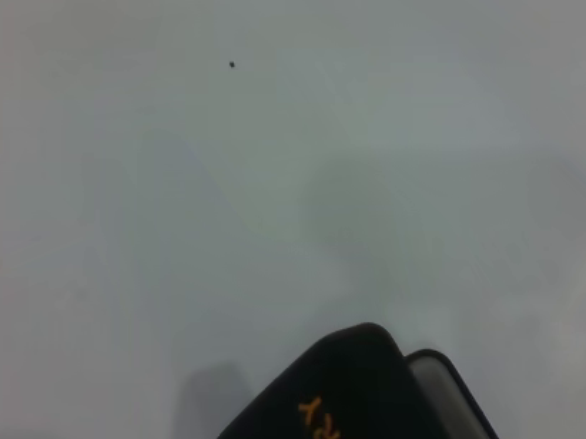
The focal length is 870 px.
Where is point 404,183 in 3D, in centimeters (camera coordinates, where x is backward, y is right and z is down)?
(-30.7, 3.9, -1.3)

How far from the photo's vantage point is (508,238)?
0.988 feet

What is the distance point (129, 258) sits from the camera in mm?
279

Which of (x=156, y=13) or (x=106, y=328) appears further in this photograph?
(x=156, y=13)

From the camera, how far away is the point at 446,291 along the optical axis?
288 millimetres

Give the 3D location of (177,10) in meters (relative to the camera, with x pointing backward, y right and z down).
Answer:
(-0.330, -0.044, -0.080)

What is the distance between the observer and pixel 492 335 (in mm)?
283

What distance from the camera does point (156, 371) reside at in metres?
0.264

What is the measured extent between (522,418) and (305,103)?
0.431 ft

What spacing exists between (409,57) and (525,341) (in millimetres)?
117

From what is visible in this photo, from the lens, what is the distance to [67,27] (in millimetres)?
320

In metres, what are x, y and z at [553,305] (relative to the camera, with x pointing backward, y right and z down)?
(-0.291, 0.086, 0.029)

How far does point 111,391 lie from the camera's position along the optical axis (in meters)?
0.259

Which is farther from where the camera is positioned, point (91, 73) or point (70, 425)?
point (91, 73)

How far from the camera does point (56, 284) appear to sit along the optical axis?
272mm

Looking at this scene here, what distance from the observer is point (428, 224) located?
30.0 centimetres

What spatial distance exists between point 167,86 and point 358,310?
10.7 cm

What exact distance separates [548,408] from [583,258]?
5.6 centimetres

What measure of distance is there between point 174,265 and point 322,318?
0.166 ft

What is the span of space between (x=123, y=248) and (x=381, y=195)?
90 mm
